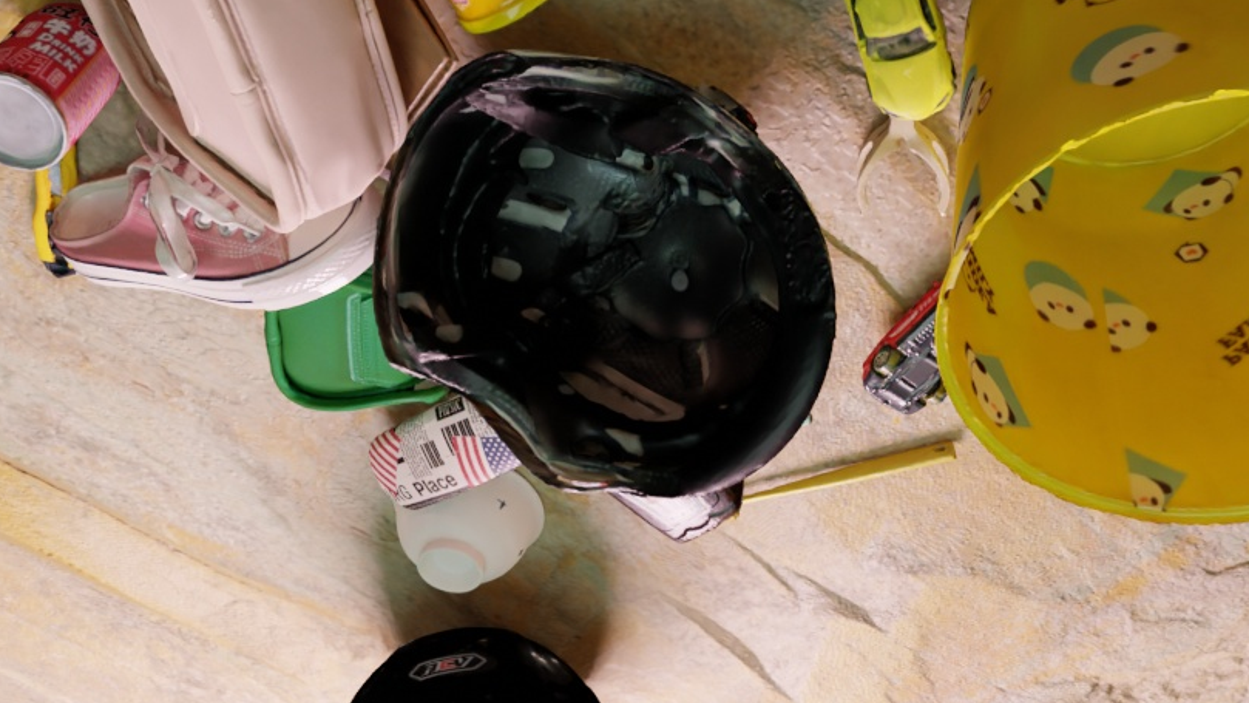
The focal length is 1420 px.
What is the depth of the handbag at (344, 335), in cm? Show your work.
Edge pixels: (264, 317), (444, 392)
Real span parallel to the image plane ~ 12.8 cm
Span in pixels = sqrt((444 - 264)**2 + (392 - 317)**2) = 195 px
Depth = focal length * real span / span in pixels = 1420 * 12.8 / 195 = 93.2 cm
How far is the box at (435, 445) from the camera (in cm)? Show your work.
Edge pixels: (380, 485), (491, 426)
Real span parallel to the image plane ~ 8.8 cm
Span in pixels = sqrt((491 - 380)**2 + (485 - 426)**2) = 126 px
Depth = focal length * real span / span in pixels = 1420 * 8.8 / 126 = 99.2 cm
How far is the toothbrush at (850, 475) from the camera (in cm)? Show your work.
Edge pixels: (743, 498), (955, 447)
Real span parallel to the image plane ~ 15.4 cm
Span in pixels = sqrt((955 - 743)**2 + (498 - 447)**2) = 218 px
Depth = focal length * real span / span in pixels = 1420 * 15.4 / 218 = 100.3 cm
